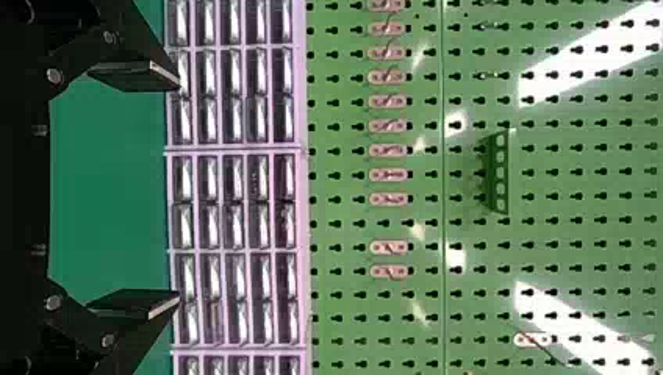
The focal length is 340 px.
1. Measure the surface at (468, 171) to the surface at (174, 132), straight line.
Approx. 55.6 cm
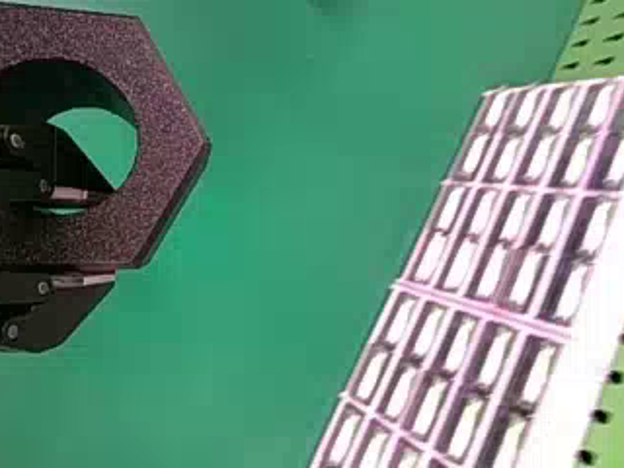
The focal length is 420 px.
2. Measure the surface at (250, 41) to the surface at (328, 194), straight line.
Approx. 18.3 cm
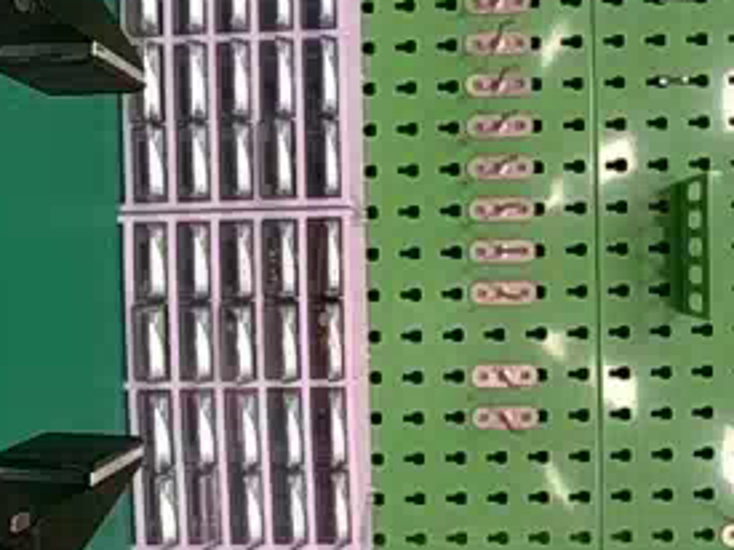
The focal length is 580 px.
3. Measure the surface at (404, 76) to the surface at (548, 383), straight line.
Approx. 40.7 cm
